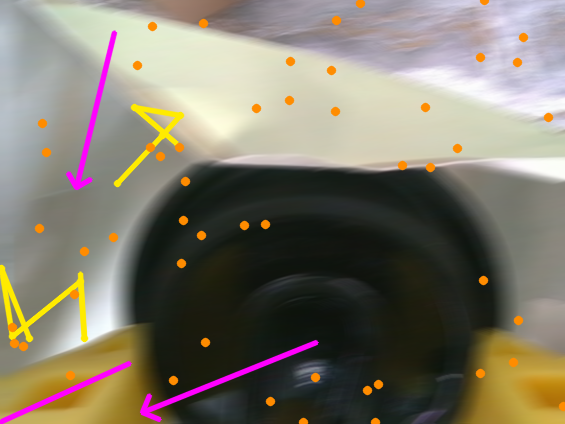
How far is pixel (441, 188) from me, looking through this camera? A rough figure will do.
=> 9 cm.
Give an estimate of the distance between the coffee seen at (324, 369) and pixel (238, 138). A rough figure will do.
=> 5 cm.
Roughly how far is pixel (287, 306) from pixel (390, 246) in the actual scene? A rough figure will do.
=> 2 cm.
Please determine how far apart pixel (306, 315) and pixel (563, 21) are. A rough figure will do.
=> 32 cm.
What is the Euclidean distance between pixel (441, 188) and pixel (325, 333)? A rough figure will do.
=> 4 cm.
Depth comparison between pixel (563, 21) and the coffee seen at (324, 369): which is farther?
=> Pixel (563, 21).
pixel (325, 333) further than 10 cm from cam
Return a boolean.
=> False
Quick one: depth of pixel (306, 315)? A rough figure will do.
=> 8 cm.
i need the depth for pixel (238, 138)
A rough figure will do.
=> 8 cm.
